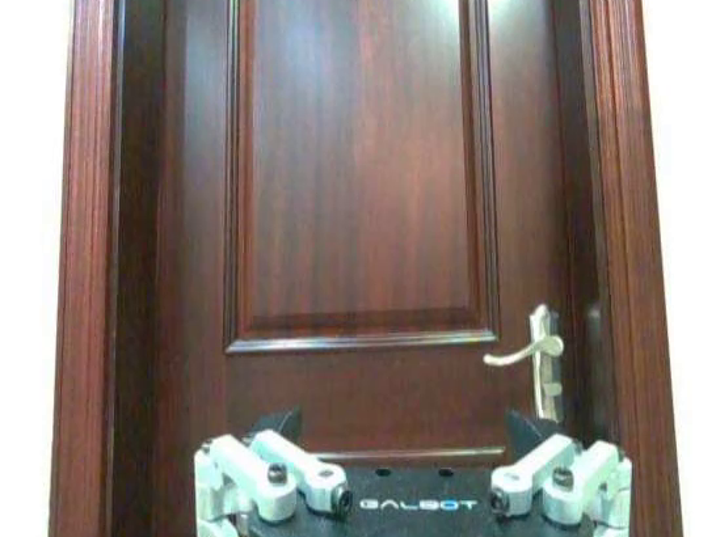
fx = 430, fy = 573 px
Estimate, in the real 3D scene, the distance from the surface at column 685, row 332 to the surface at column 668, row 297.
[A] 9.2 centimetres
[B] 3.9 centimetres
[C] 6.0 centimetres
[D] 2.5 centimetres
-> B
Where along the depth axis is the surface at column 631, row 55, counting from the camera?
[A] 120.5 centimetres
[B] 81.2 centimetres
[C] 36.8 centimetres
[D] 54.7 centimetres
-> D
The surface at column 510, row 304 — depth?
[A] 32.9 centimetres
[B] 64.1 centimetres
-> B
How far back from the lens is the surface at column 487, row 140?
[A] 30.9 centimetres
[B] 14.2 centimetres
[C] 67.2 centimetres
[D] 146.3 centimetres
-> C
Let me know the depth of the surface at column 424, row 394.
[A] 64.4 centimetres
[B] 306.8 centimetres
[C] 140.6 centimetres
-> A
